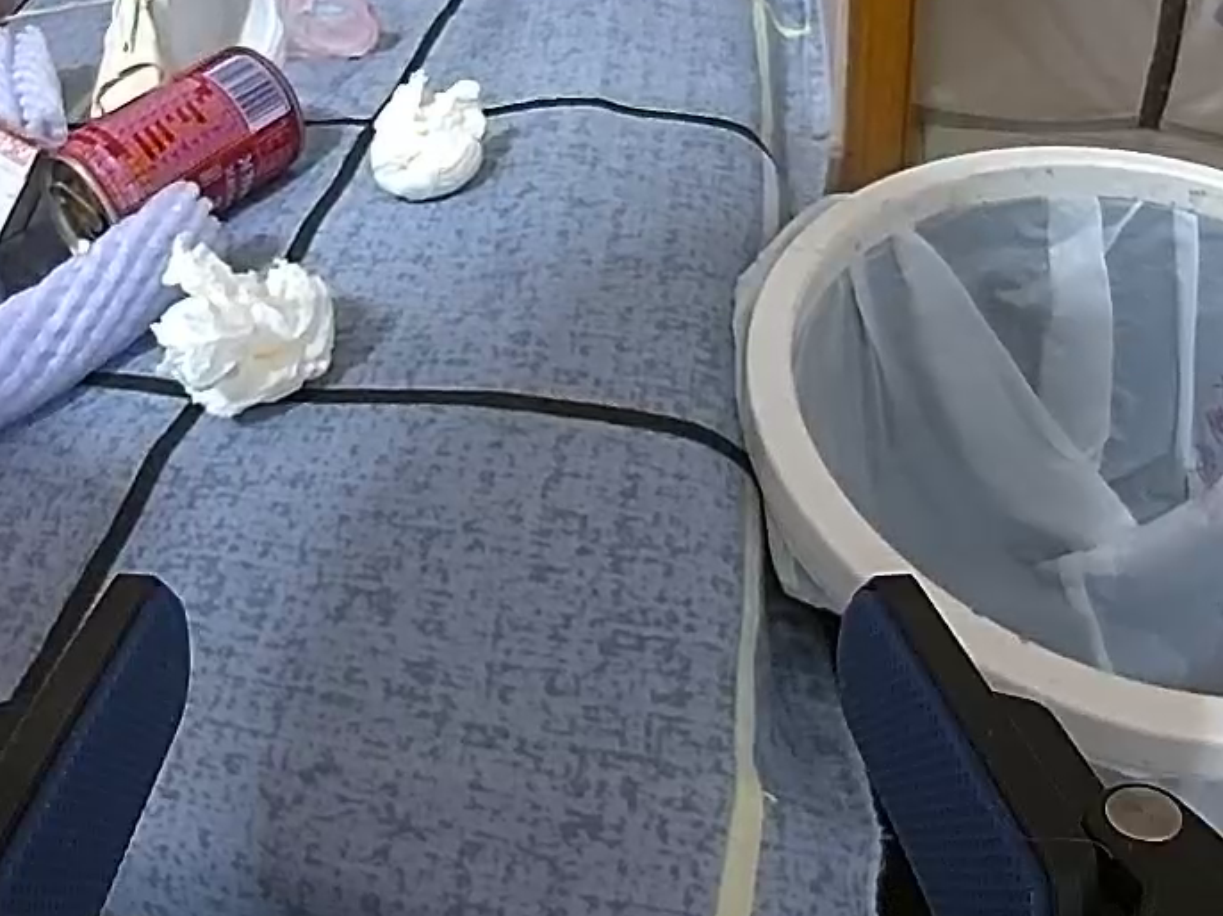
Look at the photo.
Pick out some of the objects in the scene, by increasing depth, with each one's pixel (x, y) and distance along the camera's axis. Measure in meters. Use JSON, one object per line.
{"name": "crumpled white tissue", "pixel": [238, 341], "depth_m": 0.273}
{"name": "crumpled white tissue", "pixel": [423, 145], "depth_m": 0.360}
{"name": "red beverage can", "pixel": [232, 125], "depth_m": 0.366}

